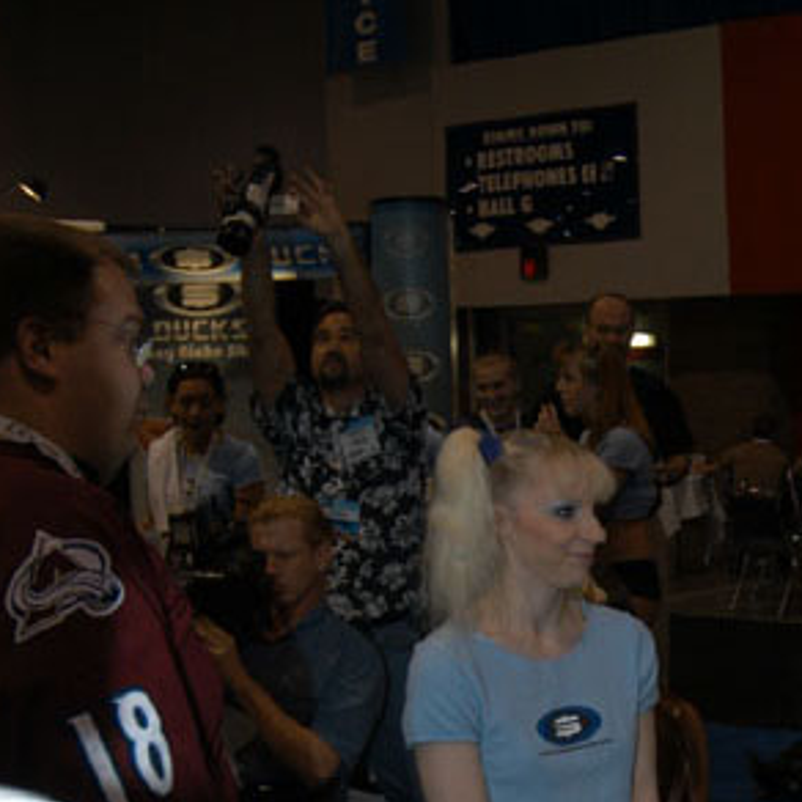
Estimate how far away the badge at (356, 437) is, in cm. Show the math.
Edges: (353, 411), (353, 468)
True size ~ 15.4 cm
Apparent size = 468 - 411 = 57 px
Focal length ~ 1860 px
Depth = focal length * true size / apparent size = 1860 * 15.4 / 57 = 502.5 cm
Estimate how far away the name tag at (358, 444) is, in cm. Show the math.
Edges: (353, 411), (353, 467)
True size ~ 15.1 cm
Apparent size = 467 - 411 = 56 px
Depth = focal length * true size / apparent size = 1860 * 15.1 / 56 = 501.5 cm
